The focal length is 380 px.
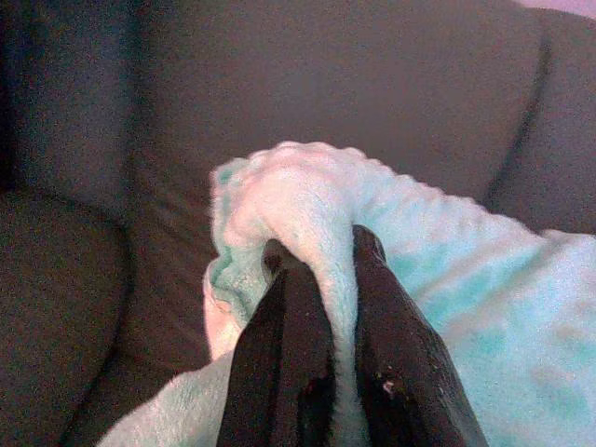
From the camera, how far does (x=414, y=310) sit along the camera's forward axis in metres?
0.068

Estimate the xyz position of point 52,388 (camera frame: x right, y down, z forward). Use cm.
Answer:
(-22.8, 15.2, 34.3)

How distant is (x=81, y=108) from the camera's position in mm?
453

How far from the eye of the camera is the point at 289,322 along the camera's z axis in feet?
0.213

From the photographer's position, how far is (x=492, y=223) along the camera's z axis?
0.145 meters

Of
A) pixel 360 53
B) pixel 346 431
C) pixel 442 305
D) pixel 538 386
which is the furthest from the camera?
pixel 360 53

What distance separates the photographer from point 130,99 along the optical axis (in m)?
0.453

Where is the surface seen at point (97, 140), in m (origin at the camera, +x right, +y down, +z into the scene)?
(-0.250, -0.101, 0.459)

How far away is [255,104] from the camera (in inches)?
16.07

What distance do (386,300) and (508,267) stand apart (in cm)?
8.0

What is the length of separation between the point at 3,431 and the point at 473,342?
36.3cm

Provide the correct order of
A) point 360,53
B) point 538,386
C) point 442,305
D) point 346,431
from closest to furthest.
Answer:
point 346,431
point 538,386
point 442,305
point 360,53

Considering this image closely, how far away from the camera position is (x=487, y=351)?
0.311ft

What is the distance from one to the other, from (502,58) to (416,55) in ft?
0.410

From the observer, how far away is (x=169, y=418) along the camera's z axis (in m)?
0.070

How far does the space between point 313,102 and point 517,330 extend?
0.354 m

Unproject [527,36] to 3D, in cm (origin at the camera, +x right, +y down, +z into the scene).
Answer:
(29.3, -24.2, 48.6)

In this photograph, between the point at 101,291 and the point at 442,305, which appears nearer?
the point at 442,305

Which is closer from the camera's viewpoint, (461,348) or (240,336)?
(240,336)

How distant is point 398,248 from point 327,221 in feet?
0.153

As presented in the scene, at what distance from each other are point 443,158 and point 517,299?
383 mm

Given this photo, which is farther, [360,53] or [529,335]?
[360,53]

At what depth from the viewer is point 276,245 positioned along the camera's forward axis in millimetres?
94
